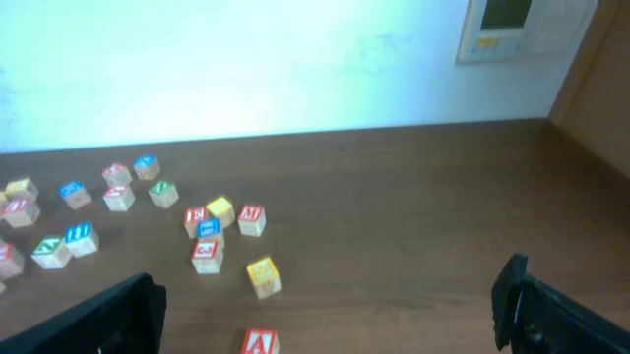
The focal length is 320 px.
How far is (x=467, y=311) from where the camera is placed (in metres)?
0.362

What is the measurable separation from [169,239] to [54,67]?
1.356ft

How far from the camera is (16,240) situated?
48.2 centimetres

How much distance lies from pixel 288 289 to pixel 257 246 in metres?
0.085

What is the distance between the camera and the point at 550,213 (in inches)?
18.67

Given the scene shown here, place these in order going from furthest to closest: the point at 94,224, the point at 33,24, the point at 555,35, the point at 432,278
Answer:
the point at 555,35 > the point at 33,24 > the point at 94,224 > the point at 432,278

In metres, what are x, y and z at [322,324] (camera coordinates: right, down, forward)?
(0.012, 0.167, 0.359)

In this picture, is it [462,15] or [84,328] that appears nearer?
[84,328]

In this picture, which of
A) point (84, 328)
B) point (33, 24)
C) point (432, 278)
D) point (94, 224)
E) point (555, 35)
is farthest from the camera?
point (555, 35)

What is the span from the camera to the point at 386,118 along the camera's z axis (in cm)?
69.0

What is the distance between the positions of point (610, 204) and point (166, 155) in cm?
77.5

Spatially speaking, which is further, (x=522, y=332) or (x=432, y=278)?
(x=432, y=278)

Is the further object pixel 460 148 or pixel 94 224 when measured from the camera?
pixel 460 148

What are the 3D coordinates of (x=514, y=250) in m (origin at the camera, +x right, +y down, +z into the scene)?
(0.272, 0.100, 0.426)

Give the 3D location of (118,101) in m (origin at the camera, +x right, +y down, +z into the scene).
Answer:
(-0.386, -0.149, 0.633)

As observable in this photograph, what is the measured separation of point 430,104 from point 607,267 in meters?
0.403

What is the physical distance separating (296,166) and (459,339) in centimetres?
37.4

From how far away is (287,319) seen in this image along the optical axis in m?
0.365

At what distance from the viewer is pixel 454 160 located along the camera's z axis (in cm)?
59.1

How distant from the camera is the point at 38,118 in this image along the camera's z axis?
2.114 feet

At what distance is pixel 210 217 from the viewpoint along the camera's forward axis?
463 millimetres

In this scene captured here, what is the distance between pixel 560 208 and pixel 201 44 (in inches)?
25.71

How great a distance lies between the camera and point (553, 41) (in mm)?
594
